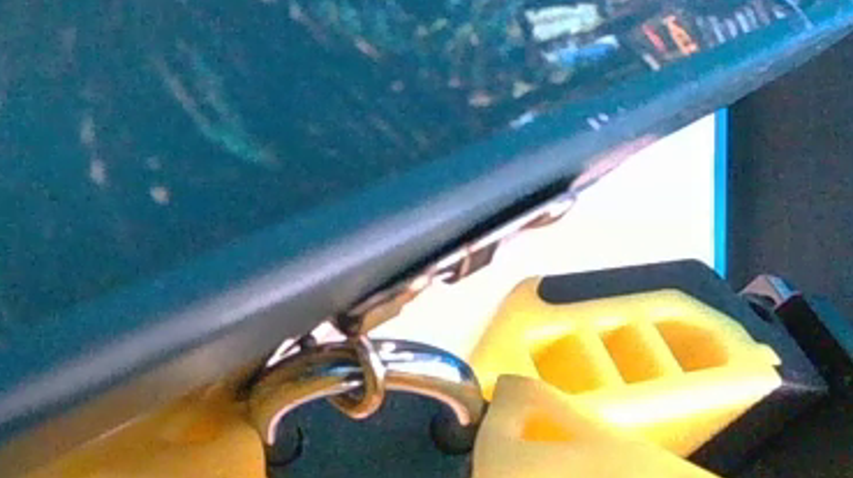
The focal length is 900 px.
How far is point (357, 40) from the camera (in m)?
0.061
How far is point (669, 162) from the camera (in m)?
0.527
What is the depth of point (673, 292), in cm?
14.9
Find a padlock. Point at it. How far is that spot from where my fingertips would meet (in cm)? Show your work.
Where the fingertips would meet: at (370, 437), depth ≈ 9.3 cm
Padlock: at (366, 421), depth ≈ 8.1 cm
Ahead = object depth - fingertip depth = 8.1 - 9.3 = -1.2 cm
Right of the fingertips ≈ -0.1 cm
Down from the fingertips ≈ -0.6 cm
Distance = √(ahead² + right² + down²) = √((-1.2)² + (-0.1)² + (-0.6)²) = 1.3 cm
